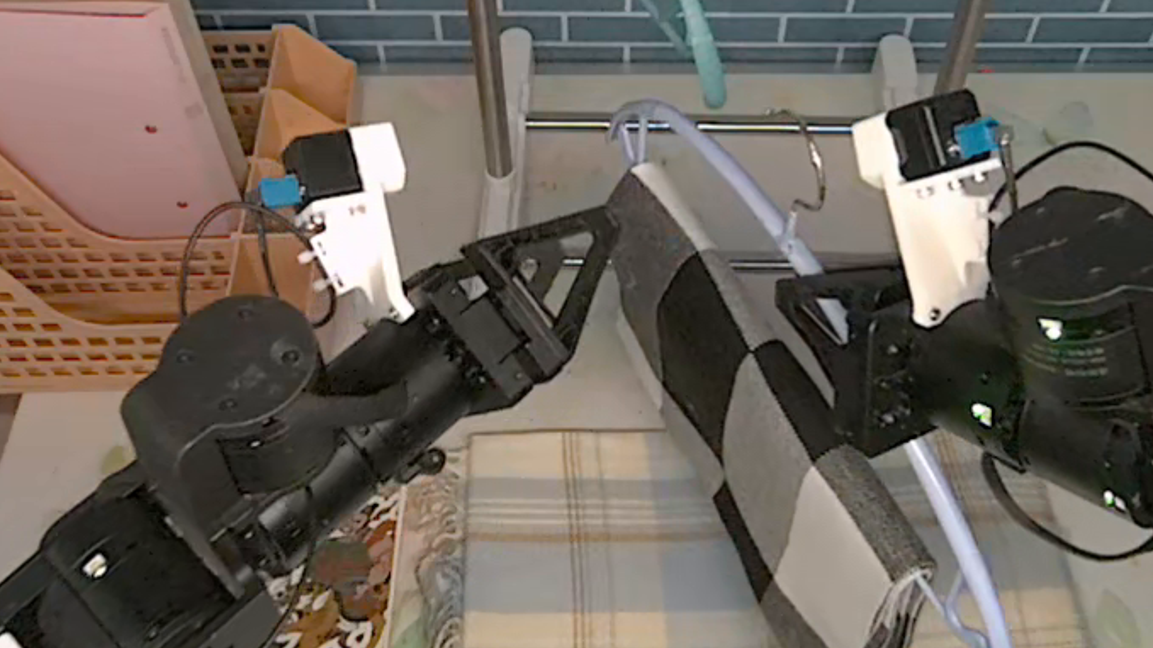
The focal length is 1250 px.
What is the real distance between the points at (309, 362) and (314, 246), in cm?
10.7
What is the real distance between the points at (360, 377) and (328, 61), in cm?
70.0
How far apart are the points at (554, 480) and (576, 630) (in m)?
0.116
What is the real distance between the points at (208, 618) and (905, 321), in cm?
29.5
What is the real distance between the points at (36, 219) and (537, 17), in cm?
48.7
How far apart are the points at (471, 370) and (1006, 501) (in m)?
0.238
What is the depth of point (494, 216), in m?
1.070
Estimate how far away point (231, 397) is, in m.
0.441
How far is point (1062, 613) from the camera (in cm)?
87.6
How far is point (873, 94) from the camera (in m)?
1.200
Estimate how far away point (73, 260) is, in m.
1.014
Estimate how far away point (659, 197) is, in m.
0.760
